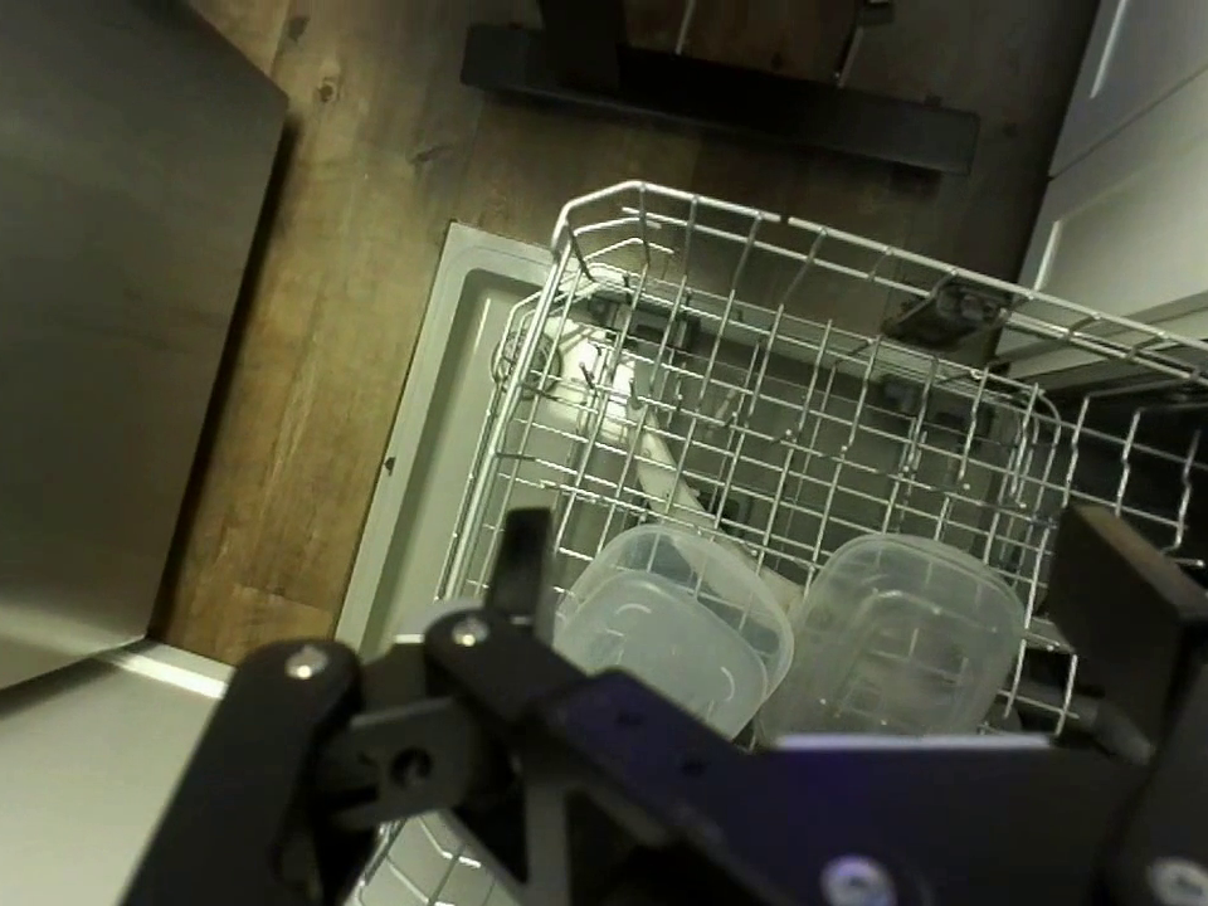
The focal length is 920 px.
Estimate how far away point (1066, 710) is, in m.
0.716
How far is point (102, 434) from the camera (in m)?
1.029
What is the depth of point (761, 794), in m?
0.081
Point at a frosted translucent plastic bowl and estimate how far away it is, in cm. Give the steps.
Position in the image: (909, 618)
Edge pixels: (797, 637), (1022, 631)
Span in the image = sqrt((1022 - 797)^2 + (637 - 631)^2) = 225 px
True span ≈ 15.4 cm
Depth = focal length * true span / span in the image = 920 * 15.4 / 225 = 63.0 cm
